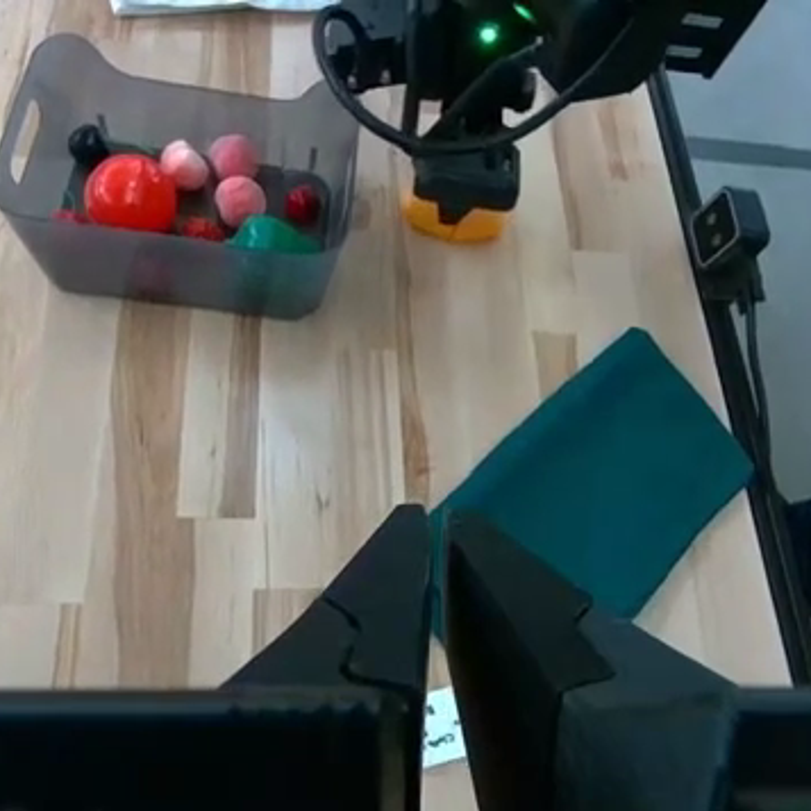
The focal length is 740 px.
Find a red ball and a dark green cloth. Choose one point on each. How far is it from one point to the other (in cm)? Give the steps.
Red ball: pixel (130, 194), depth ≈ 44.3 cm
Dark green cloth: pixel (614, 473), depth ≈ 45.8 cm
Offset across the image ≈ 34.2 cm
Depth offset = 45.8 − 44.3 = 1.5 cm
Straight-line distance = √(offset across the image² + depth offset²) = √(34.2² + 1.5²) = 34.2 cm
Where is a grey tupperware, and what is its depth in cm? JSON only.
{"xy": [98, 260], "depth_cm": 42.1}
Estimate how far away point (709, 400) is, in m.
0.503
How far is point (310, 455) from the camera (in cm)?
44.2
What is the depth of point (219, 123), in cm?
49.5
